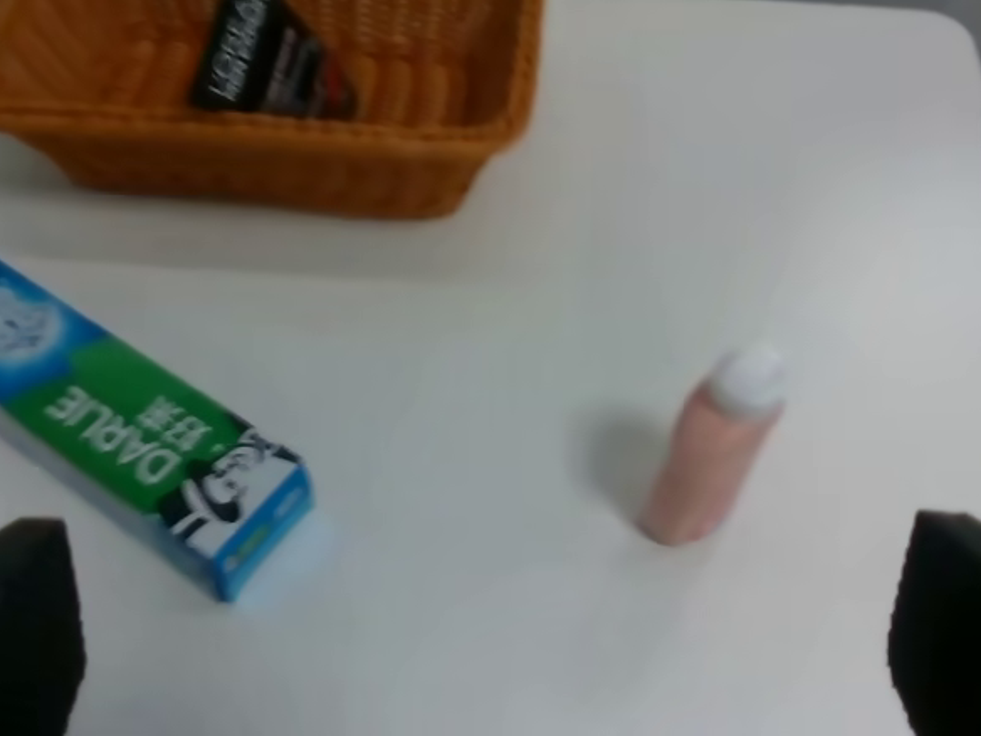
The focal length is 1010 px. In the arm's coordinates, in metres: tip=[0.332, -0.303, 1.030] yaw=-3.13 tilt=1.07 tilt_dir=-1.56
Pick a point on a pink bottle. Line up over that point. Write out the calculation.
Pink bottle: pixel (713, 449)
Going straight down, the gripper lands: below the picture
Error right in the picture ≈ 0.093 m
Error up in the picture ≈ 0.163 m
Picture right, in the arm's axes = (cos(yaw), sin(yaw)) = (cos(-3.13), sin(-3.13)) = (-1.000, -0.012)
Picture up, in the arm's axes = (-sin(yaw), cos(yaw)) = (0.012, -1.000)
Move = error right · picture right + error up · picture up = 0.093 · (-1.000, -0.012) + 0.163 · (0.012, -1.000) = (-0.091, -0.164) m
Goal = tip + move = (0.332, -0.303) + (-0.091, -0.164) = (0.241, -0.467) m
Distance to move = √((-0.091)² + (-0.164)²) = 0.188 m
Lined up already (within 0.02 m)? 0.188 ≥ 0.02, so no
